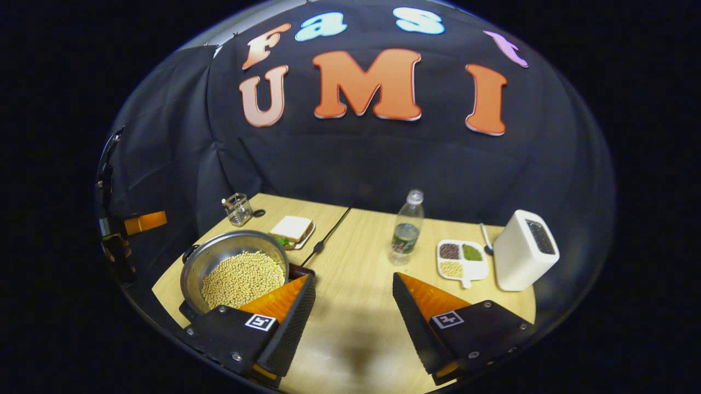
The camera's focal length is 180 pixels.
1. Tell me if the pot at (219, 251) is farther away than the spoon at (488, 245). Write 1 for yes and 0 for no.
0
2. Tell me if the spot at pixel (364, 172) is farther away than the spot at pixel (463, 299). Write 1 for yes and 0 for no.
1
3. Tell me if the wooden table at (356, 306) is farther away than the spot at pixel (499, 202). Write 1 for yes and 0 for no.
0
4. Tell me if the spot at pixel (450, 197) is farther away than the spot at pixel (470, 246). Write 1 for yes and 0 for no.
1
5. Tell me if the spot at pixel (248, 115) is farther away than the spot at pixel (286, 79). Write 1 for yes and 0 for no.
1
6. Estimate the distance that separates the spoon at (488, 245) and the pot at (219, 251).
About 76.8 cm
7. Quick check: how far is the spot at pixel (248, 115) from the wooden table at (356, 306)?
About 86.9 cm
